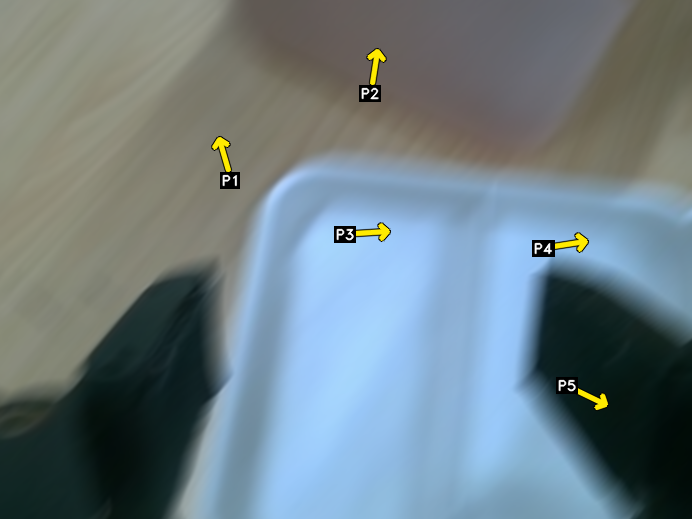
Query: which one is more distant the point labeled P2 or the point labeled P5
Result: point labeled P2
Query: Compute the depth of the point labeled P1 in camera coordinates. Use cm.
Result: 23.8
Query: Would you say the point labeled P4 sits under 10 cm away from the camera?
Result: no
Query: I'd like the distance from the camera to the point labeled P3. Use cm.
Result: 22.1
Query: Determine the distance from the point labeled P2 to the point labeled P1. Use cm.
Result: 8.1
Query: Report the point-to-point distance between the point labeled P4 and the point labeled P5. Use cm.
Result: 14.7
